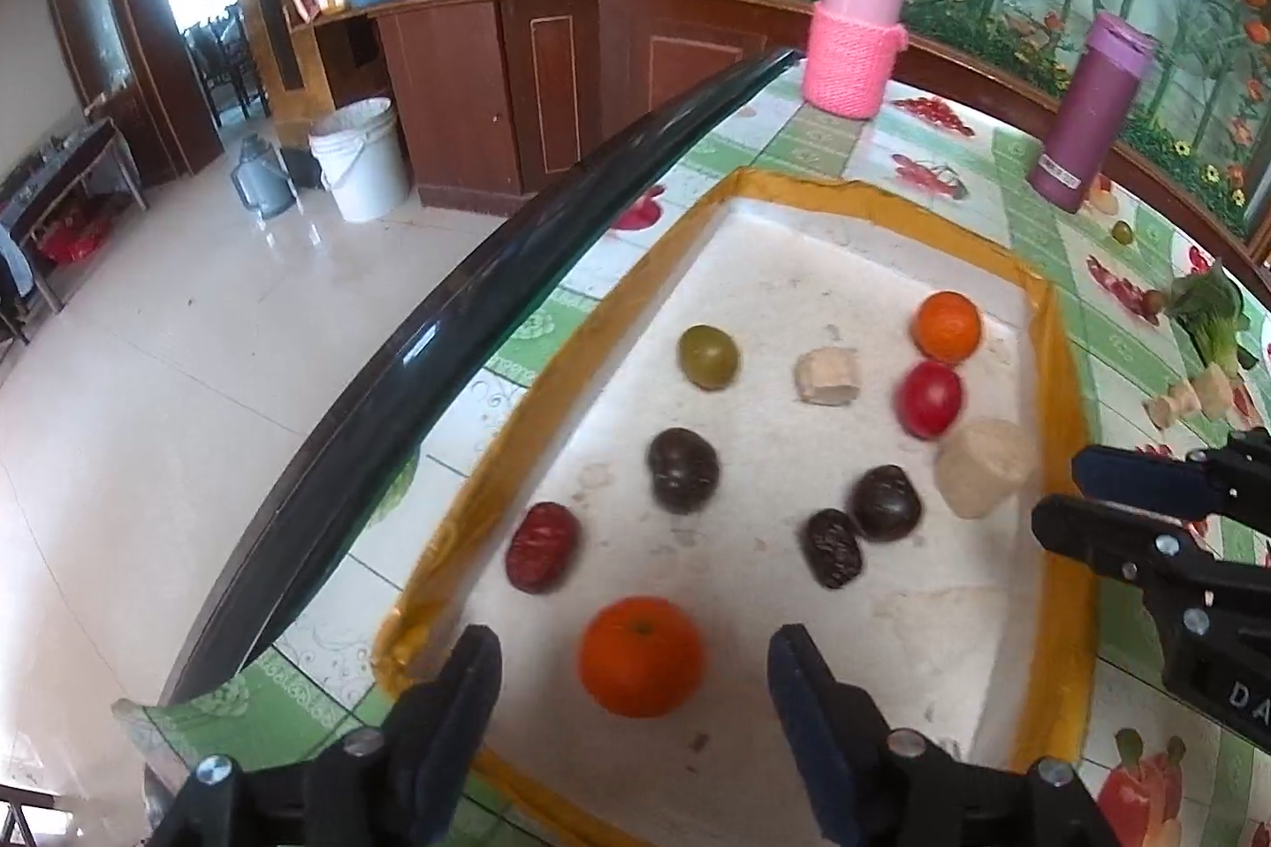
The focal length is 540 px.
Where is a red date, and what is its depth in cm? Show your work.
Location: (541, 547)
Edge pixels: (523, 592), (563, 506)
Apparent size = √((563 − 523)² + (592 − 506)²) = 95 px
Actual size ≈ 2.9 cm
Depth = focal length × actual size / apparent size = 540 × 2.9 / 95 = 16.5 cm
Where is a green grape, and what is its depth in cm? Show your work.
Location: (709, 357)
Edge pixels: (708, 325), (708, 391)
Apparent size = 391 − 325 = 66 px
Actual size ≈ 2.6 cm
Depth = focal length × actual size / apparent size = 540 × 2.6 / 66 = 21.3 cm
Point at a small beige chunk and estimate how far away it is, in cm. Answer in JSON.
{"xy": [828, 374], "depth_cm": 19.5}
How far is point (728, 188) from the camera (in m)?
0.251
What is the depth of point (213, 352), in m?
1.256
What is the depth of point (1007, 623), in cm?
16.3
